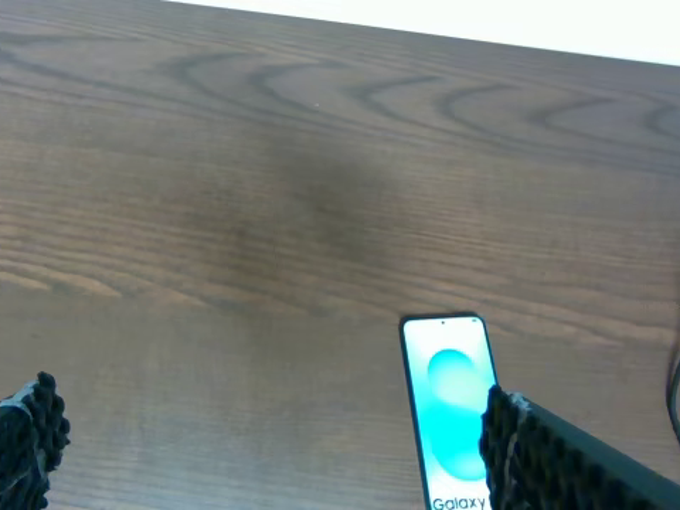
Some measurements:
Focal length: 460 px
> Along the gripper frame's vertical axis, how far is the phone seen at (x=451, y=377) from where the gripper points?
18.8 cm down
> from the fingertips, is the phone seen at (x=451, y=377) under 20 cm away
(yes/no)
no
